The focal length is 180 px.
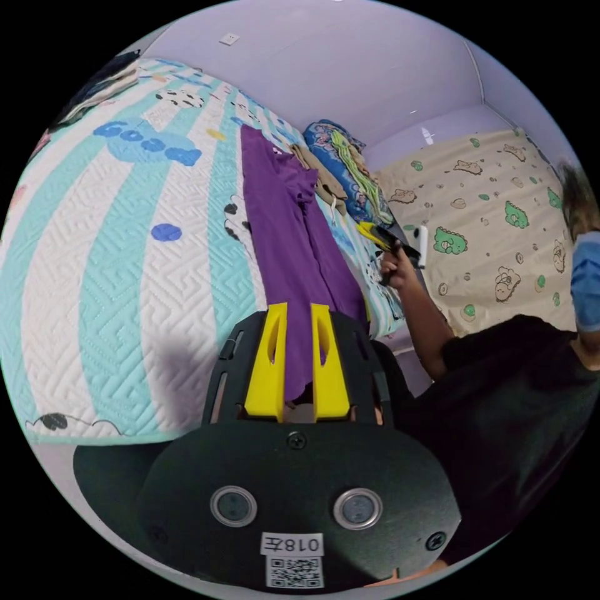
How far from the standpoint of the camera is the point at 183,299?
14.7 cm

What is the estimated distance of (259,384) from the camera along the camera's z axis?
71mm

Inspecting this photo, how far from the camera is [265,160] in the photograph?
0.363 m

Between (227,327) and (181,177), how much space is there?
24.0 cm

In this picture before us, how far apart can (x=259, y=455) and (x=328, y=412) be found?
3.1 cm

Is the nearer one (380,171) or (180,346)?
(180,346)

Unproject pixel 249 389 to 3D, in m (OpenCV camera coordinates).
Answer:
(-0.023, 0.036, 0.068)

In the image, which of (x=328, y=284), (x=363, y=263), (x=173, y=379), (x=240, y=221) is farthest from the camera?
(x=363, y=263)

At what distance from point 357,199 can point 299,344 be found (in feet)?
3.007

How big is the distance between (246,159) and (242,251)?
0.286 metres

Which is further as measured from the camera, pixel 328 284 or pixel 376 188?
pixel 376 188

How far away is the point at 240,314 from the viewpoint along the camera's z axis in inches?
7.58

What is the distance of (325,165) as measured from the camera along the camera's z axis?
35.58 inches

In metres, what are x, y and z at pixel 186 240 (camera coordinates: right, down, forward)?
(-0.133, -0.074, 0.167)

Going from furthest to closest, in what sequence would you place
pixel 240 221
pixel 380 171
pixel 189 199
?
pixel 380 171 → pixel 240 221 → pixel 189 199

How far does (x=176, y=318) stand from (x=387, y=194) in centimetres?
156.5

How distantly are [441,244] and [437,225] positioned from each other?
0.420ft

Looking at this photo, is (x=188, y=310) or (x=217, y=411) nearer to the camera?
(x=217, y=411)

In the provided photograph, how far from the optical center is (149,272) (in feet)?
0.410

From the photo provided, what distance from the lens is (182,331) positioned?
0.139 metres

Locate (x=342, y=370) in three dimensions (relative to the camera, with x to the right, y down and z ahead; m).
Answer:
(0.019, 0.030, 0.077)

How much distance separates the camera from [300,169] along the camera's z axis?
1.802ft

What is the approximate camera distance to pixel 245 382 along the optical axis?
0.231ft
